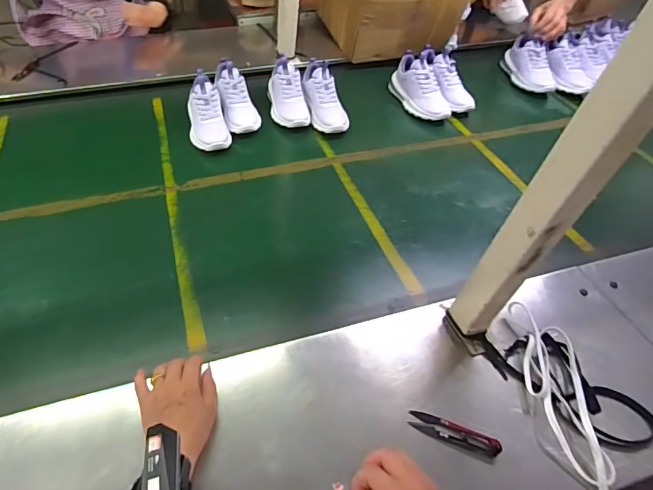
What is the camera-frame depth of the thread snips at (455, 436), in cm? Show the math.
Edges: (409, 414), (502, 450)
True size parallel to the image plane ≈ 12.0 cm
Size in pixels = √((502 - 409)² + (450 - 414)²) = 100 px
Focal length ≈ 420 px
Depth = focal length × true size / size in pixels = 420 × 12.0 / 100 = 50.4 cm
